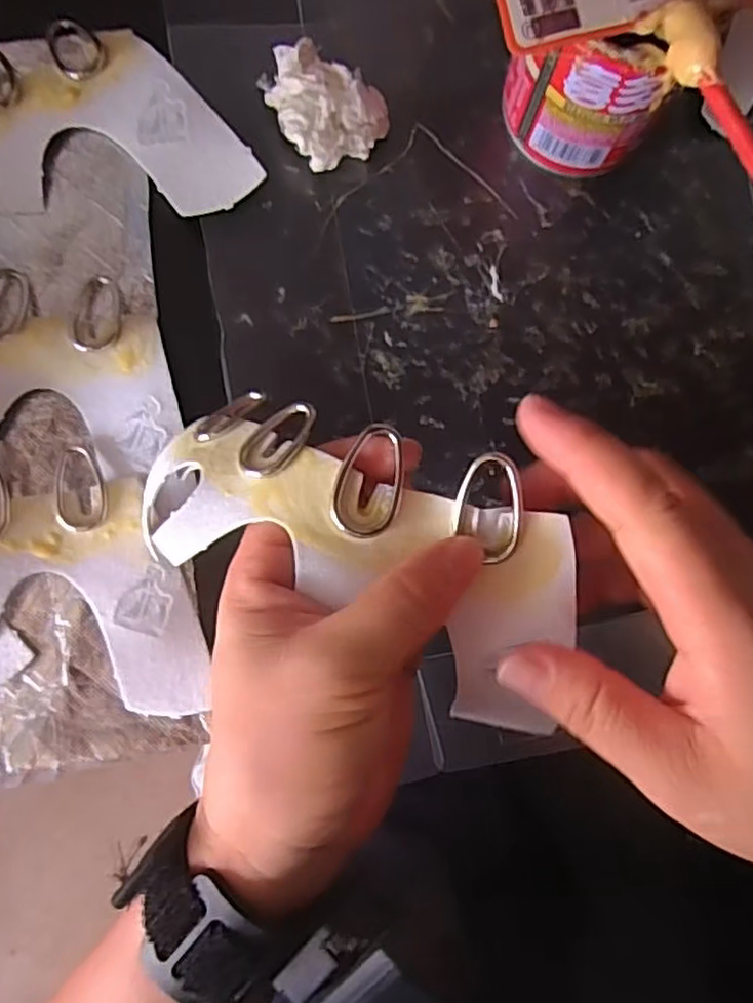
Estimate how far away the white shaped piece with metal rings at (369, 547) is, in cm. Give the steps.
Opposite edges: (178, 434), (574, 646)
True size ≈ 13.9 cm
Apparent size = √((574 - 178)² + (646 - 434)²) = 449 px
Focal length ≈ 690 px
Distance from the camera = focal length · true size / apparent size = 690 · 13.9 / 449 = 21.4 cm
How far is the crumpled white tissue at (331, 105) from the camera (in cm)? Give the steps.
Opposite edges: (275, 46), (367, 159)
True size ≈ 5.8 cm
Apparent size = √((367 - 275)² + (159 - 46)²) = 146 px
Distance from the camera = focal length · true size / apparent size = 690 · 5.8 / 146 = 27.4 cm
